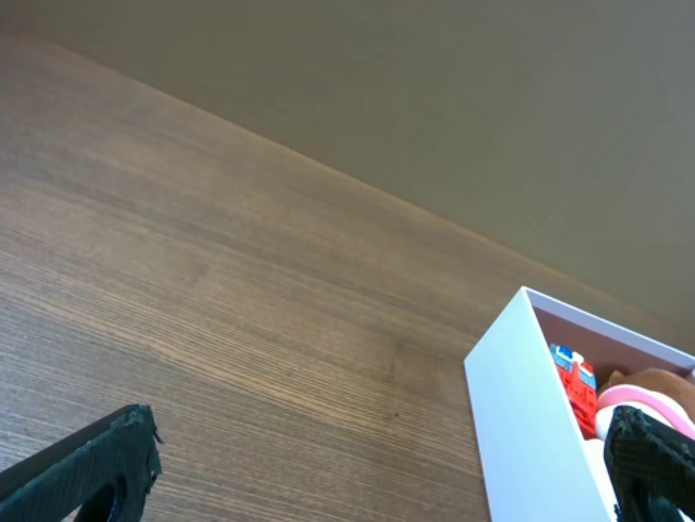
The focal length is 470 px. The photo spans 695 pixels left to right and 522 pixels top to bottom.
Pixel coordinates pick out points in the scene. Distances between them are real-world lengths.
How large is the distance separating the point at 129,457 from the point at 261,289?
0.293 meters

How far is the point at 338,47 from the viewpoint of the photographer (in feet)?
1.773

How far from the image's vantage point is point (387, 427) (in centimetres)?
31.9

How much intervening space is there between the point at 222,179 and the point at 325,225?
0.114 meters

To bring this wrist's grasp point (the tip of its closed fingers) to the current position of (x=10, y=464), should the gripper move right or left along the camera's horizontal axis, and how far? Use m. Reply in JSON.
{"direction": "left", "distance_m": 0.157}

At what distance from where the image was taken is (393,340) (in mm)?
393

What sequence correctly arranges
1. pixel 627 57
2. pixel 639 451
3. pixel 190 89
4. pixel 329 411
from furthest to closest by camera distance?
pixel 190 89, pixel 627 57, pixel 329 411, pixel 639 451

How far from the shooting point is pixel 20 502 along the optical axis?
0.065 m

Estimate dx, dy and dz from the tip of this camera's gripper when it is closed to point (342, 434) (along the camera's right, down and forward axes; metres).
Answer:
(-0.009, 0.076, 0.206)

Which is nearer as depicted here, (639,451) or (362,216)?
(639,451)

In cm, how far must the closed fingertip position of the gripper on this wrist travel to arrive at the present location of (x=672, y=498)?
5.2

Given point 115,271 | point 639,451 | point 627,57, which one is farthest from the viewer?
point 627,57

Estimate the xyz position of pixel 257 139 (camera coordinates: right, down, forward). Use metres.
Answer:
(-0.111, -0.151, 0.598)

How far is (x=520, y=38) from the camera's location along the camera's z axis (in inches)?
19.83

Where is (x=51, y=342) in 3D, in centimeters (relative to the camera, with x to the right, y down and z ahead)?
(-16.6, 4.6, 27.6)

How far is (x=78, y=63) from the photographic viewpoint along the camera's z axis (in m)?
0.569

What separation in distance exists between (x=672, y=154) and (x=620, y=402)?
0.398m

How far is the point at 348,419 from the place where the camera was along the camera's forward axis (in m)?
0.312

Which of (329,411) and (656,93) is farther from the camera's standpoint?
(656,93)

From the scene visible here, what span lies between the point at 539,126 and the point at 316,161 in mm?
281

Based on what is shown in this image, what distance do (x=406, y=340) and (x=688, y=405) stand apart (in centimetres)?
22.0

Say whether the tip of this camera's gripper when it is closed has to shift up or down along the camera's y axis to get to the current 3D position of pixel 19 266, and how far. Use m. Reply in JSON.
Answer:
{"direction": "up", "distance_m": 0.031}

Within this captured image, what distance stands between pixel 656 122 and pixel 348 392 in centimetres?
48.9

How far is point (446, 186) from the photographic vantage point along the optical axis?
614mm

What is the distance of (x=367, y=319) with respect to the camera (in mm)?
402

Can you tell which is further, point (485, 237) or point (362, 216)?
point (485, 237)

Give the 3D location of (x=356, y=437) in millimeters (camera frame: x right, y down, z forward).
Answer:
(7, 113, 303)
